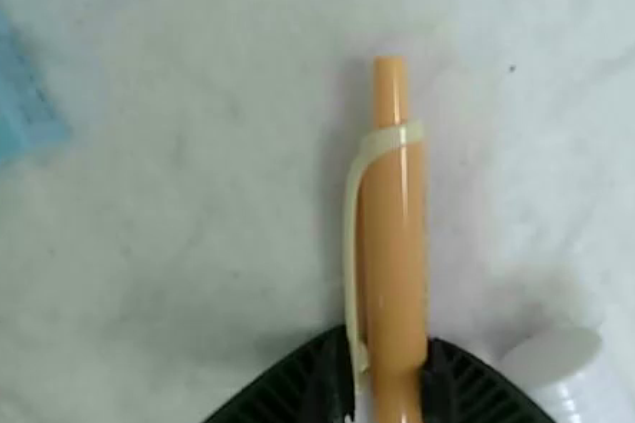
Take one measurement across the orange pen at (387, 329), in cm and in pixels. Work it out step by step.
Real span ≈ 1.5 cm
Endpoints: (348, 330), (427, 329)
Apparent span = sqrt((427 - 348)^2 + (330 - 329)^2) = 79 px
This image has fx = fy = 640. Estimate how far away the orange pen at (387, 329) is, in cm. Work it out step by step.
Depth = focal length * real span / apparent span = 640 * 1.5 / 79 = 12.2 cm
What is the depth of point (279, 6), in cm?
11.2
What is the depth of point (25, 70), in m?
0.109
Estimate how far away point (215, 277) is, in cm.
12.2
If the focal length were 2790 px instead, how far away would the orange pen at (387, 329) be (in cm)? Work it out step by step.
Depth = focal length * real span / apparent span = 2790 * 1.5 / 79 = 53.0 cm
